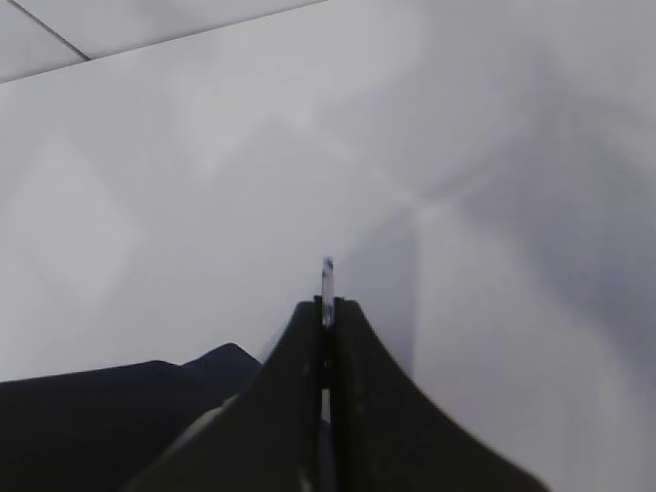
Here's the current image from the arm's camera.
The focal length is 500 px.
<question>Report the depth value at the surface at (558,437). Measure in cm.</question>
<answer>Around 24.8 cm</answer>
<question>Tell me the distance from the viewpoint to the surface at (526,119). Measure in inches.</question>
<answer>Around 11.8 in</answer>
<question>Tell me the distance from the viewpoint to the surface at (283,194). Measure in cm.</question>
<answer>Around 35.1 cm</answer>
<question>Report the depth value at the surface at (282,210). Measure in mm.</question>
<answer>Around 347 mm</answer>
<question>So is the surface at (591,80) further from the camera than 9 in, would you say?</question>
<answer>Yes</answer>
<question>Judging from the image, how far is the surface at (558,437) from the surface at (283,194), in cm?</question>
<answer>Around 21.7 cm</answer>
